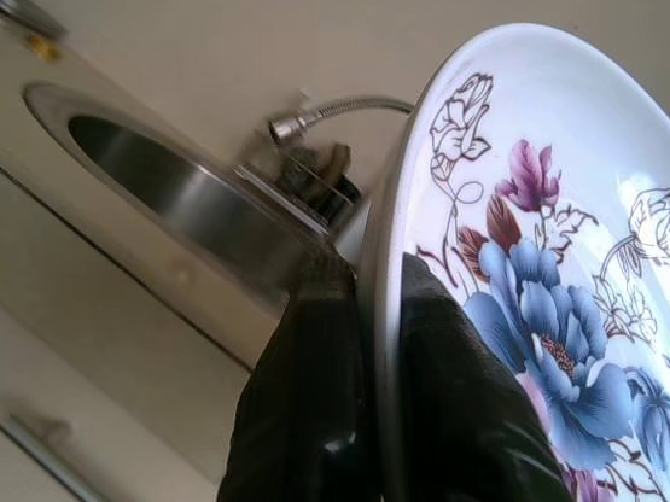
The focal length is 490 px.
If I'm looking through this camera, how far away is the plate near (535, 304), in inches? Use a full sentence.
The plate near (535, 304) sits 5.9 inches from the camera.

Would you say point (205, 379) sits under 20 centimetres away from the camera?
no

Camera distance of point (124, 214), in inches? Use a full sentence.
The camera sees point (124, 214) at a depth of 13.0 inches.

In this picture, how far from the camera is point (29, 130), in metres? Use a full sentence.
From the viewpoint of this photo, point (29, 130) is 0.353 metres away.

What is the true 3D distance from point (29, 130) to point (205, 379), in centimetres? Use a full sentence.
In the real scene, point (29, 130) and point (205, 379) are separated by 23.8 centimetres, point to point.

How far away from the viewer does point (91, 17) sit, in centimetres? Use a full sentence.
Point (91, 17) appears at a camera distance of 86.0 centimetres.

